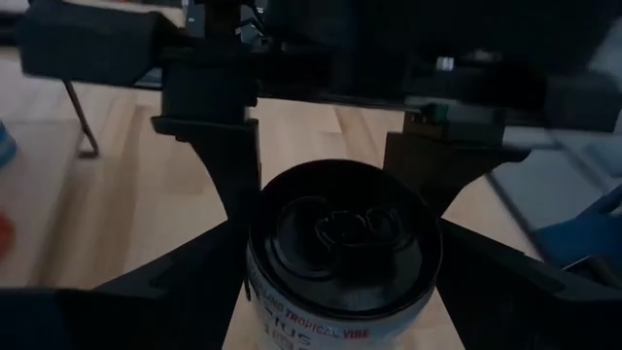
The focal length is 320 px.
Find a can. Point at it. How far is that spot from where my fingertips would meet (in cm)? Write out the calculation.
Where the fingertips would meet: at (342, 233), depth ≈ 11.0 cm
Can: at (344, 251), depth ≈ 8.3 cm
Forward = object depth - fingertip depth = 8.3 - 11.0 = -2.7 cm
Right of the fingertips ≈ -0.2 cm
Down from the fingertips ≈ 0.0 cm
Straight-line distance = sqrt(forward^2 + right^2 + down^2) = sqrt((-2.7)^2 + (-0.2)^2 + 0.0^2) = 2.7 cm
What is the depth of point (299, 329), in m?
0.075
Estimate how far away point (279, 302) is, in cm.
7.5
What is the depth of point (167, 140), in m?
0.380
